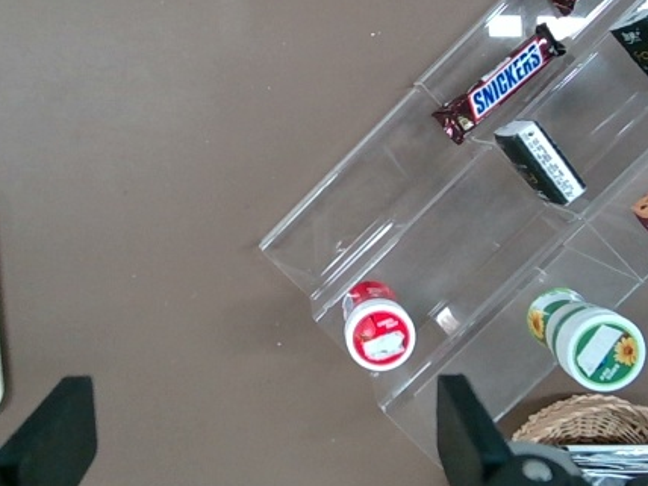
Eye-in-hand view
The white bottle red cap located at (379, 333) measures 4.6 centimetres across.
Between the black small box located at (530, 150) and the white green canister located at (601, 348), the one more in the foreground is the white green canister.
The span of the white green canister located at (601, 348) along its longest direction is 8.2 centimetres.
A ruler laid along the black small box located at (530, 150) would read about 7.6 centimetres.
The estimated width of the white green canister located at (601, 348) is 4.6 centimetres.
